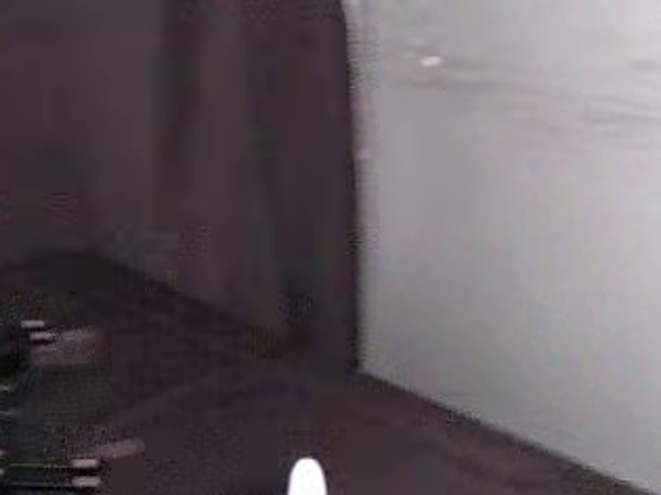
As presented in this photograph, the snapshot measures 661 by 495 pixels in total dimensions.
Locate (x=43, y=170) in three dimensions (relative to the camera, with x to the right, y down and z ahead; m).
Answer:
(-0.300, -0.080, 0.837)

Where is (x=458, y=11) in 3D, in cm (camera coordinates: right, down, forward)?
(12.3, -23.1, 82.9)

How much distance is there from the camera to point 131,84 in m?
0.85

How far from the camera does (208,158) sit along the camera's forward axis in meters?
0.91

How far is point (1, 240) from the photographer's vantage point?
835 mm

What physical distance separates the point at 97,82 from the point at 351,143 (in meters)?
0.28

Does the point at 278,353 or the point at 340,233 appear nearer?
the point at 278,353

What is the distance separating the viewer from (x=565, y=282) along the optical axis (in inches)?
33.05

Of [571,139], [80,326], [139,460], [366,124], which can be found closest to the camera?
[139,460]

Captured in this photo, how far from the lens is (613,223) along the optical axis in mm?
790

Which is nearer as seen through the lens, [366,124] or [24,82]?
[24,82]

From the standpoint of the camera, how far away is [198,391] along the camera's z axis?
1.999 ft

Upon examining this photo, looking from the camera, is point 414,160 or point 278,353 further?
point 414,160

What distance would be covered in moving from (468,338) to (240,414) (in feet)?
1.36

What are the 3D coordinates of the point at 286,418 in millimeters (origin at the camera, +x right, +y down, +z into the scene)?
(-32, 120, 576)

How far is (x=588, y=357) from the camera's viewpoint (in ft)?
2.78

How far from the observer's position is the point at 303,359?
0.65 metres

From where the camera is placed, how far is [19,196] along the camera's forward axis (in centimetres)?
83.1

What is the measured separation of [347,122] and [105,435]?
1.543 ft

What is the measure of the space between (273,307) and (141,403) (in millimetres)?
403

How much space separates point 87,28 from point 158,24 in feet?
0.24

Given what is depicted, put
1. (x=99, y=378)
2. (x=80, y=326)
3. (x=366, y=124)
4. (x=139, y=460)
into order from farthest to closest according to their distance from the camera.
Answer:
(x=366, y=124) → (x=80, y=326) → (x=99, y=378) → (x=139, y=460)

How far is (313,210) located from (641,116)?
355 millimetres
